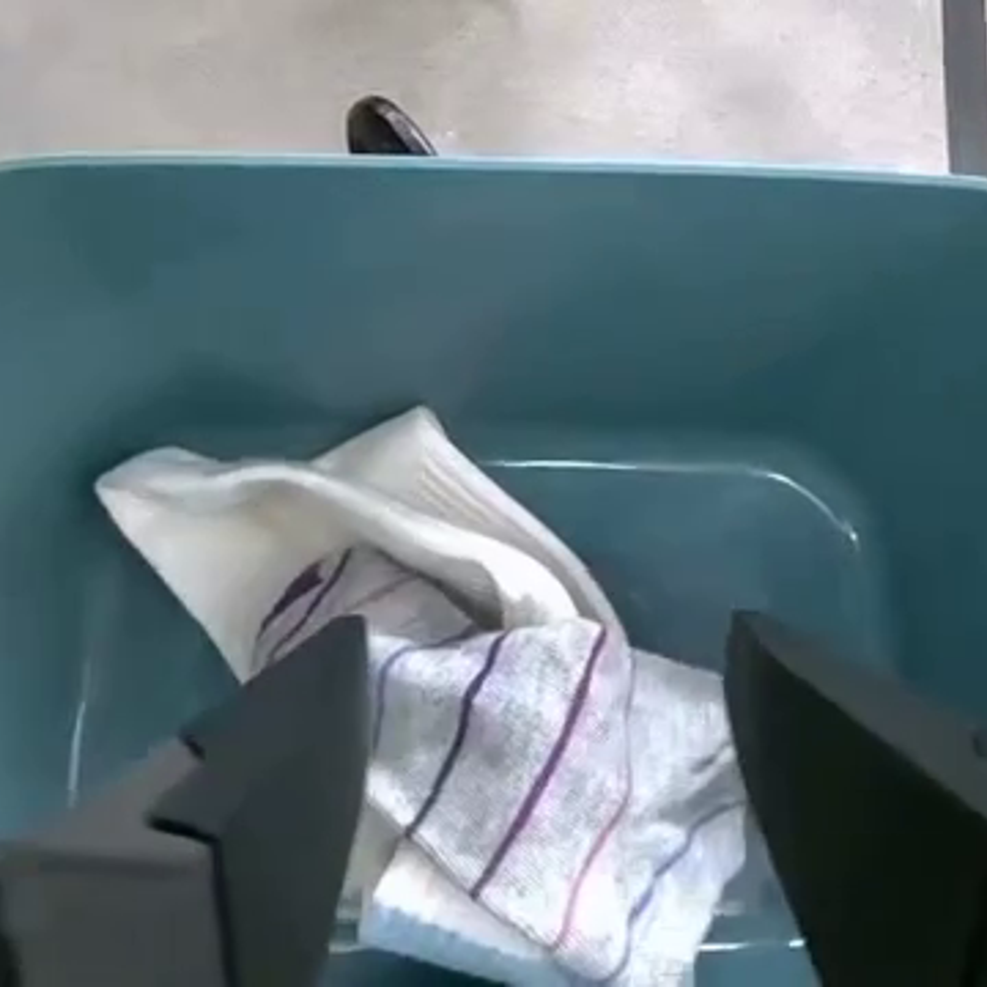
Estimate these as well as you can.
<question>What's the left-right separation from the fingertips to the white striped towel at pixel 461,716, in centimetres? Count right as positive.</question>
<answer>-1.5</answer>
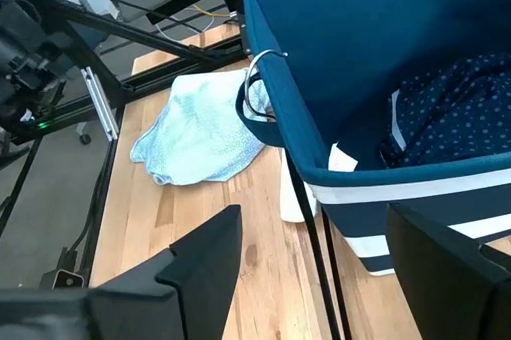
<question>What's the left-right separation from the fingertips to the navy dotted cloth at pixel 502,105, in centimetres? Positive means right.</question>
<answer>21.8</answer>
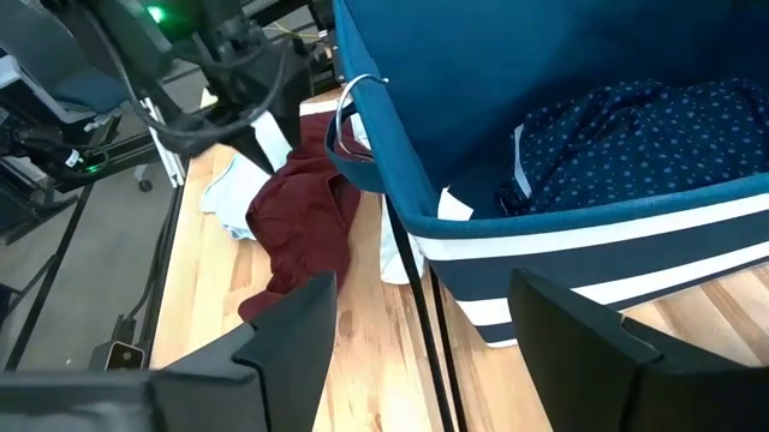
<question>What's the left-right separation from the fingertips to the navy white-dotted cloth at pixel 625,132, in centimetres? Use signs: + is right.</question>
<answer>20.5</answer>
